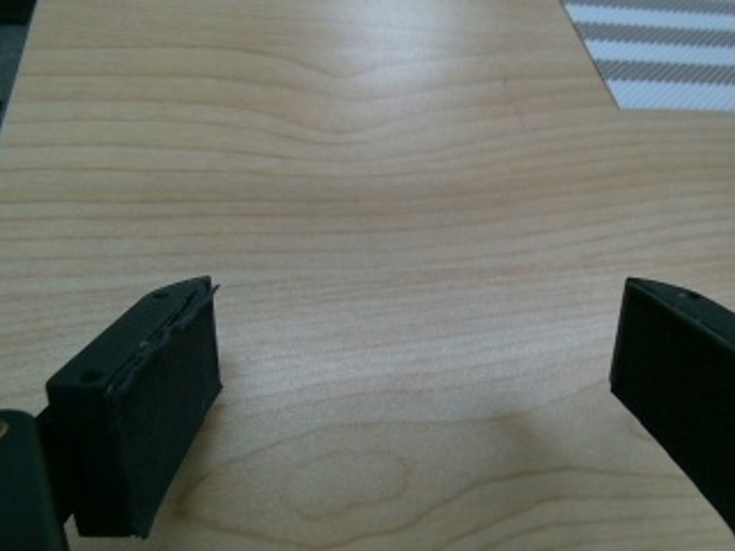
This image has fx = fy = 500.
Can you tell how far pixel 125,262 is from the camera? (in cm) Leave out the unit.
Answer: 11.8
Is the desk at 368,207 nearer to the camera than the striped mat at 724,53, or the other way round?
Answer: desk
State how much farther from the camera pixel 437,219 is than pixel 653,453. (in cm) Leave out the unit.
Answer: 2.4
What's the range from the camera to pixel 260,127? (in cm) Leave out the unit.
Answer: 14.5
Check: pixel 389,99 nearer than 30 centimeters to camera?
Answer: yes
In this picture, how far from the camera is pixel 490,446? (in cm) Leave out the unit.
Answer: 10.9
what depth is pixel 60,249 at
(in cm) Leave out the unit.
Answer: 11.7
